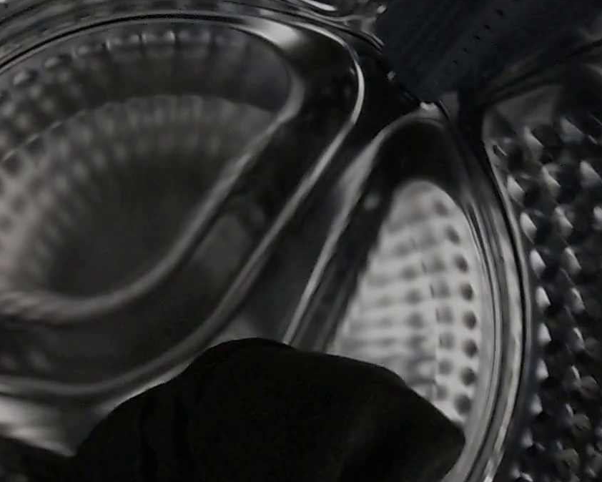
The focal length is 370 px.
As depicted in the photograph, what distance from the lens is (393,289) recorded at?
9.57 inches

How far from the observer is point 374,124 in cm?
23.9

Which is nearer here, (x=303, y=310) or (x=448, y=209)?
(x=303, y=310)

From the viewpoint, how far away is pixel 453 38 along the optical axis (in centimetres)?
17.8

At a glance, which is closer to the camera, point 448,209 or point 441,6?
point 441,6

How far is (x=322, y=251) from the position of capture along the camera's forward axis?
0.21 meters

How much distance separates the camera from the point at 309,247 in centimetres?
21.0

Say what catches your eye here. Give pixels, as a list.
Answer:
- drum (88, 163)

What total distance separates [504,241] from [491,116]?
0.09 m

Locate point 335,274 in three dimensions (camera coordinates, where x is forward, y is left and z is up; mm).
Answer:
(214, -20, -19)

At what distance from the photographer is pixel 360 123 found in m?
0.24

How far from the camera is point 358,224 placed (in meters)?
0.23

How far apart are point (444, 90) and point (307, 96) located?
8.4cm

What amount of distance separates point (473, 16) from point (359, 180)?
0.11 m

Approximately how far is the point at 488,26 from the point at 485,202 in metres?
0.13

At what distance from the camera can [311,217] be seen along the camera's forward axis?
0.21 meters

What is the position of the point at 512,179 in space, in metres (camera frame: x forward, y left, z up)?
(0.245, -0.149, 0.045)
